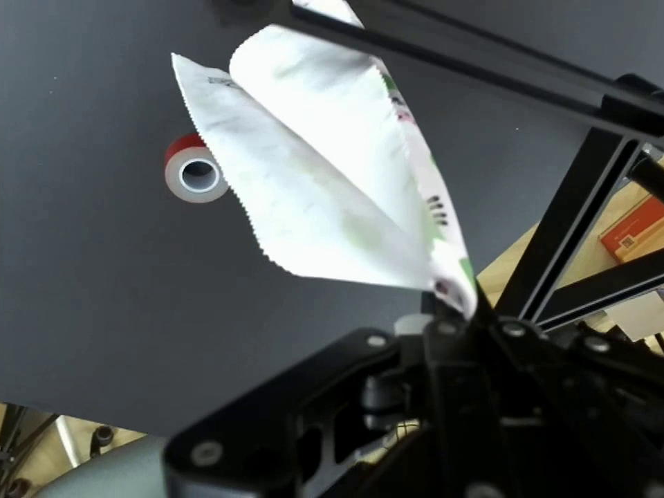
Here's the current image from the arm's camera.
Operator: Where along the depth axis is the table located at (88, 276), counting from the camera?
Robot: Around 0.486 m.
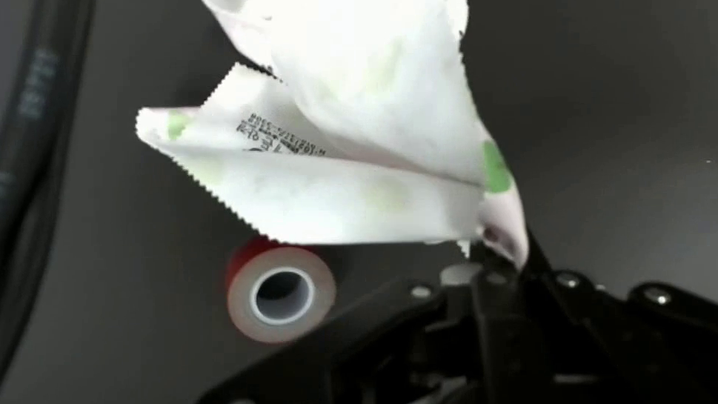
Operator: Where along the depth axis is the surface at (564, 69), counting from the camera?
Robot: Around 0.311 m.
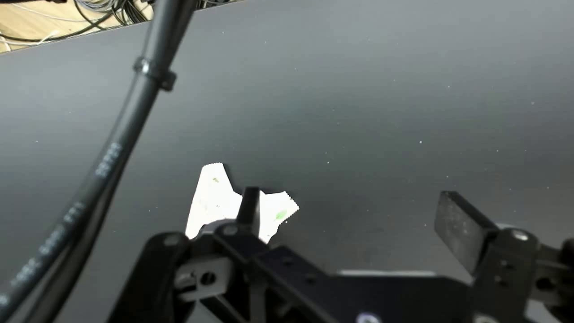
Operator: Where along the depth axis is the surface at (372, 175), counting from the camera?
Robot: Around 0.436 m.
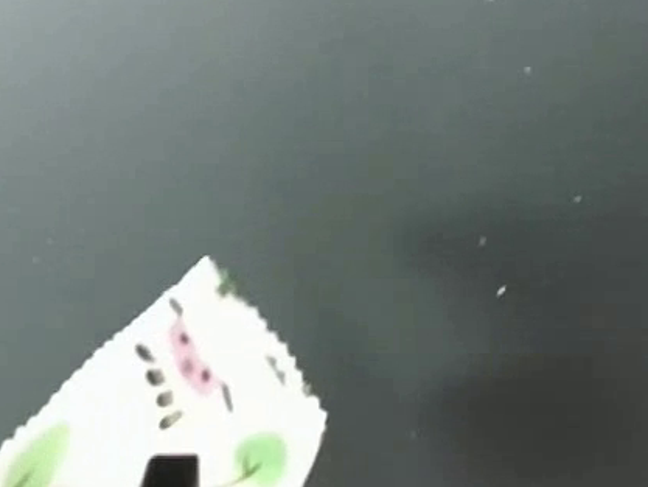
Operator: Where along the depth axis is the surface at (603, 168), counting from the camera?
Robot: Around 0.271 m.
